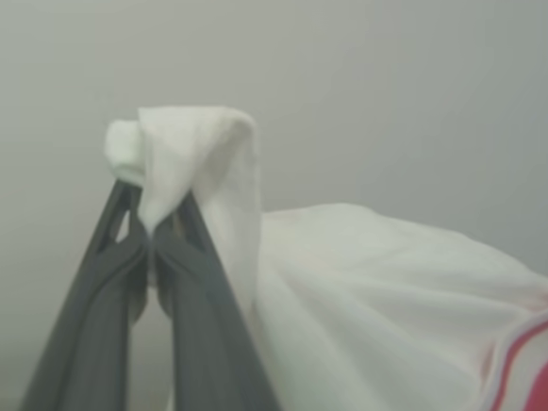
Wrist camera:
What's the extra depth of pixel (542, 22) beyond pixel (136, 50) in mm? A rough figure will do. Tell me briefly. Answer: I'd say 121 mm.
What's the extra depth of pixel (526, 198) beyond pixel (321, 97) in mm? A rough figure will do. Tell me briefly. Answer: I'd say 132 mm.
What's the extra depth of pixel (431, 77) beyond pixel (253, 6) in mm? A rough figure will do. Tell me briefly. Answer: I'd say 87 mm.
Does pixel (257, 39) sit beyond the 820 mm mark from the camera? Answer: No.
